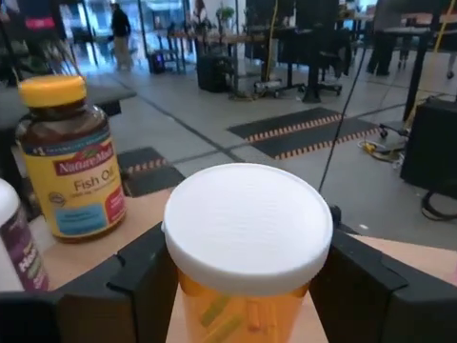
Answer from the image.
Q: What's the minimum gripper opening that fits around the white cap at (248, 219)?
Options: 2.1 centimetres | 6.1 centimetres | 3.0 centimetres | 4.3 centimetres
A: 4.3 centimetres
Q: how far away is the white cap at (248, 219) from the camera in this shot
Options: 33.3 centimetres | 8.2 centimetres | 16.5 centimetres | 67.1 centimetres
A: 8.2 centimetres
